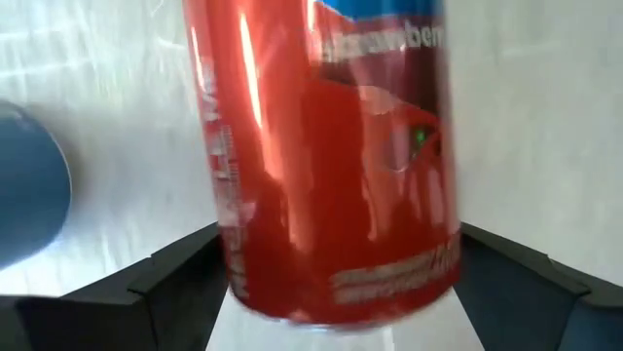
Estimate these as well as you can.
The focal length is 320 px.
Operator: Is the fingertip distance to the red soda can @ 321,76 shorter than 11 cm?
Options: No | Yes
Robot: Yes
